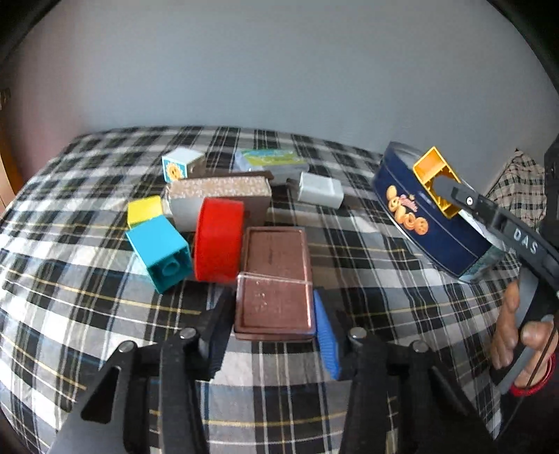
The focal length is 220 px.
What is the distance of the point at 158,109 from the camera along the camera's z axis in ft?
1.022

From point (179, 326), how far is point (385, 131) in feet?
1.615

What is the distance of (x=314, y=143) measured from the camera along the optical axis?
34.4cm

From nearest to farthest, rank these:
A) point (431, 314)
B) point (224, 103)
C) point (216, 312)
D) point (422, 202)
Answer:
point (216, 312) → point (431, 314) → point (422, 202) → point (224, 103)

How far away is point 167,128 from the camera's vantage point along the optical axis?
1.007 feet

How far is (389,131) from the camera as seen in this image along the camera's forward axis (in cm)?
37.7

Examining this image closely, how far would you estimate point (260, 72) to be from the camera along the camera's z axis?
0.289 metres

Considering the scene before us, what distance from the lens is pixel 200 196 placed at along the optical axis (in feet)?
0.444

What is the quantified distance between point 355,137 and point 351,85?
0.117m

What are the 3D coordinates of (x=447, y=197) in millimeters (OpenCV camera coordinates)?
(125, -30, 114)

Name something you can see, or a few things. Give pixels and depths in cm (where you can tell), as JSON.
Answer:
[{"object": "plaid cloth", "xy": [87, 297]}, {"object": "red tape roll", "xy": [218, 241], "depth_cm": 10.7}, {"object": "round blue cookie tin", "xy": [437, 238], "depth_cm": 17.3}, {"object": "flat brown box", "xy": [274, 265], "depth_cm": 11.9}]

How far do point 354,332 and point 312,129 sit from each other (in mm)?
396

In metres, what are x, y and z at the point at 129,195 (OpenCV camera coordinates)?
(-0.145, -0.044, 0.177)

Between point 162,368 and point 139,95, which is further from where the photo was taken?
point 139,95

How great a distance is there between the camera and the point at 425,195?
17.4 centimetres

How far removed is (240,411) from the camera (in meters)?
0.085

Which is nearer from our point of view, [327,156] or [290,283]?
[290,283]

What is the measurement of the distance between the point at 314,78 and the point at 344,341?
15.86 inches
